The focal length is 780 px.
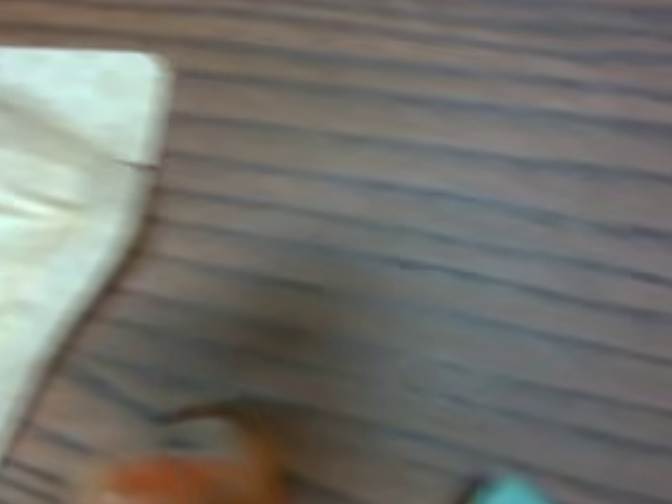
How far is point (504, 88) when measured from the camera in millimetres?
160

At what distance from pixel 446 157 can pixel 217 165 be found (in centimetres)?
4.3

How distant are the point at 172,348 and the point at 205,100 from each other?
0.163 ft

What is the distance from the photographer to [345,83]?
158 mm

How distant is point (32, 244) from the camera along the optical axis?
0.407 feet

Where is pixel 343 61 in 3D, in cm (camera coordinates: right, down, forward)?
(0.1, -3.7, 15.9)

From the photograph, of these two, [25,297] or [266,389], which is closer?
[25,297]

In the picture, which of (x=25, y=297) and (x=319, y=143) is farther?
(x=319, y=143)

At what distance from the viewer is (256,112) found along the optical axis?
157 mm

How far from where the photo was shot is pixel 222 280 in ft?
0.495

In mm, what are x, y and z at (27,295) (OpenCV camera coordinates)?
(-53, 7, 128)

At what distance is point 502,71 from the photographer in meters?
0.160

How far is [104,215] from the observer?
12.9 cm

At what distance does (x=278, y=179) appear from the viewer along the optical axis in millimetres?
155

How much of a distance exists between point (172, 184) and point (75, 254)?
31 millimetres

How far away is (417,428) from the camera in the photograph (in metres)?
0.148

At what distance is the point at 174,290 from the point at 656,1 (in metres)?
0.104

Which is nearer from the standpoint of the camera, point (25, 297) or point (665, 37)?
point (25, 297)

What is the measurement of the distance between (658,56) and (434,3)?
0.041 meters

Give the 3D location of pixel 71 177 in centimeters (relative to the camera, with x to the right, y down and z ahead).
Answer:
(-4.6, -1.3, 13.2)
